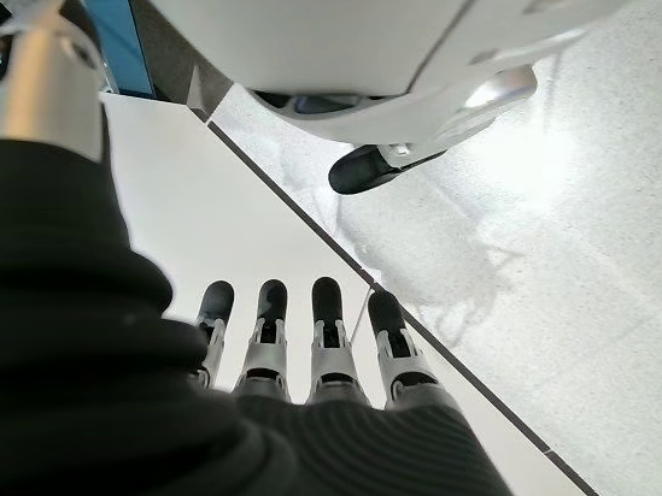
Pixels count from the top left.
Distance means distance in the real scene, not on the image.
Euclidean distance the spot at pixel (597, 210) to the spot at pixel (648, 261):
96 mm
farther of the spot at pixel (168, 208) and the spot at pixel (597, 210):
The spot at pixel (597, 210)
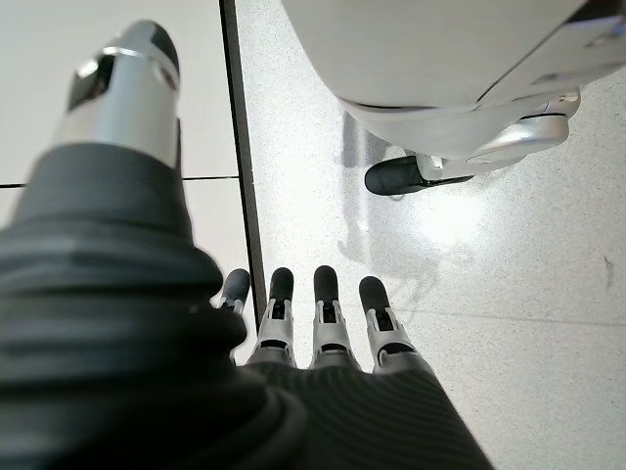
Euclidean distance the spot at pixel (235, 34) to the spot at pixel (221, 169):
327 mm
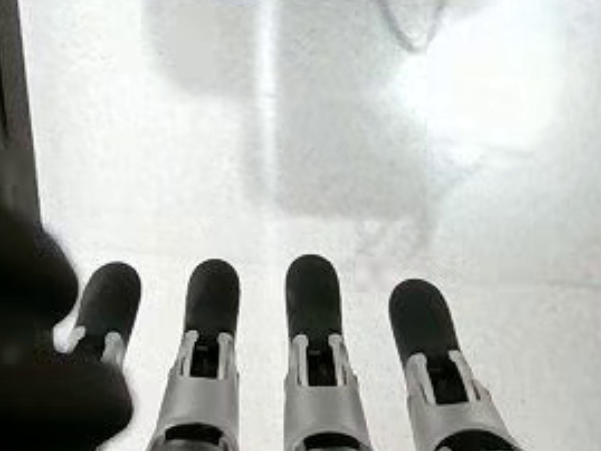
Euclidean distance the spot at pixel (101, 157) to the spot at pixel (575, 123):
454 mm
